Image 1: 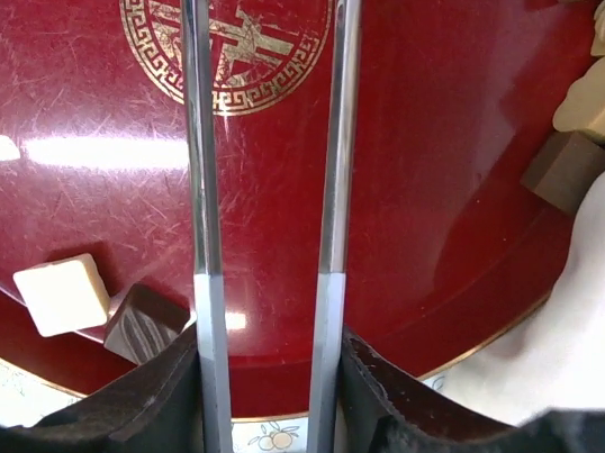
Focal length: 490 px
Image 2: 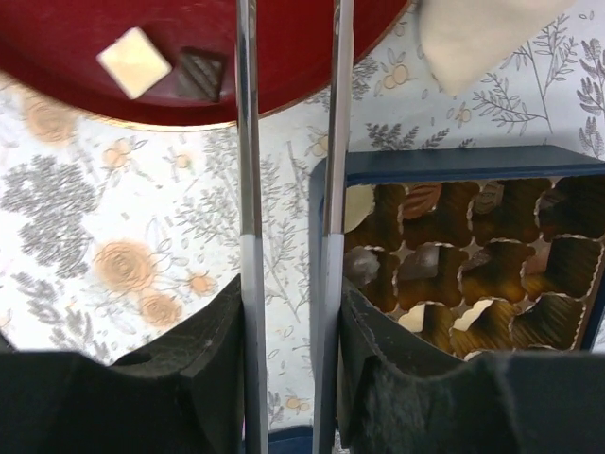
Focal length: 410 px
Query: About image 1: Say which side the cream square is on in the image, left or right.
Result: Left.
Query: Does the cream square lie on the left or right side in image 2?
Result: Left.
